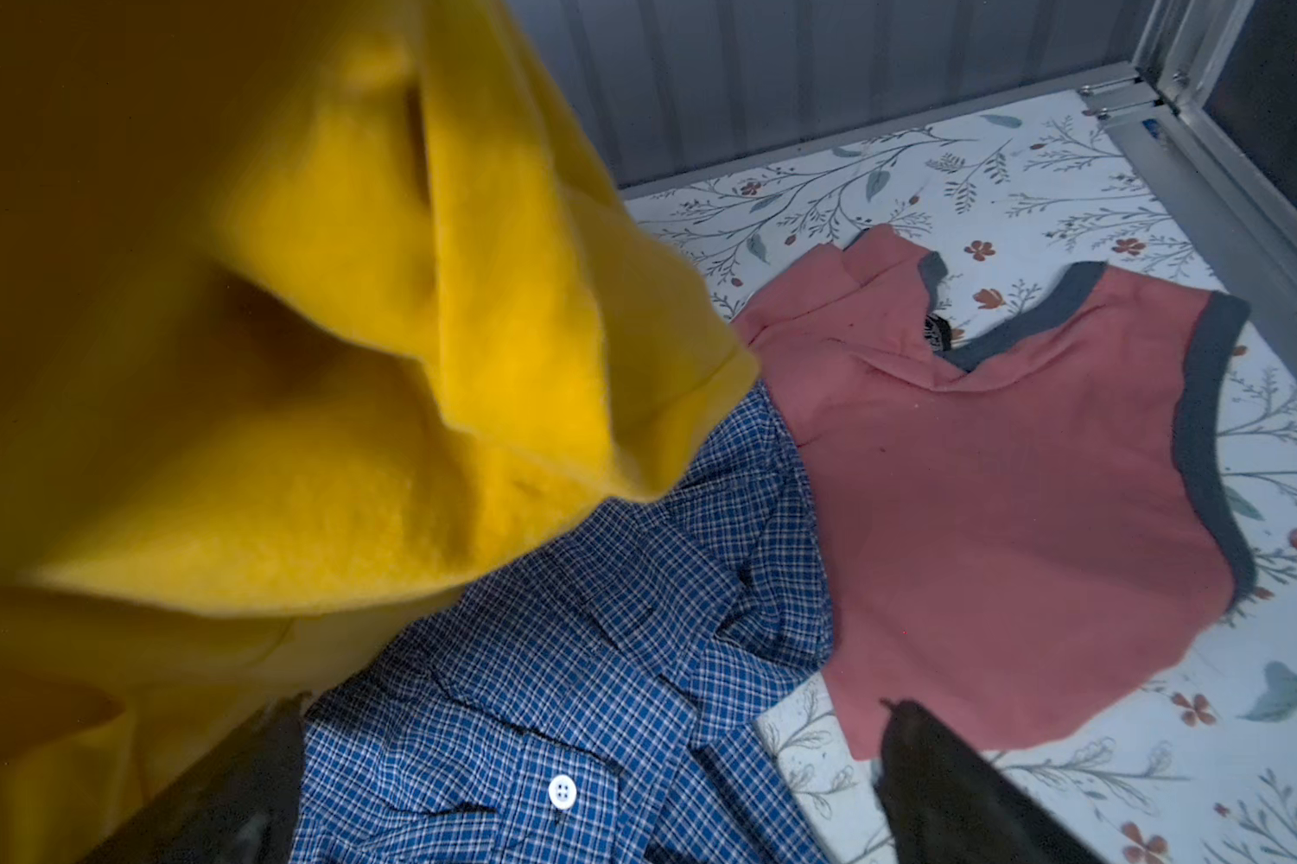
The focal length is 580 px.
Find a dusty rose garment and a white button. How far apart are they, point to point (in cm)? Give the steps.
Dusty rose garment: at (1035, 551), depth: about 25.7 cm
White button: at (563, 792), depth: about 25.7 cm
Gap across the image: about 23.2 cm
Depth gap = 25.7 - 25.7 = 0.0 cm
Distance = sqrt(gap across the image^2 + depth gap^2) = sqrt(23.2^2 + 0.0^2) = 23.2 cm
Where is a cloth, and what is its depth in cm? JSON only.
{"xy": [603, 666], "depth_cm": 27.7}
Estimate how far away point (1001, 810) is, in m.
0.072
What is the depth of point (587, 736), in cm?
26.4
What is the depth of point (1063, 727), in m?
0.232
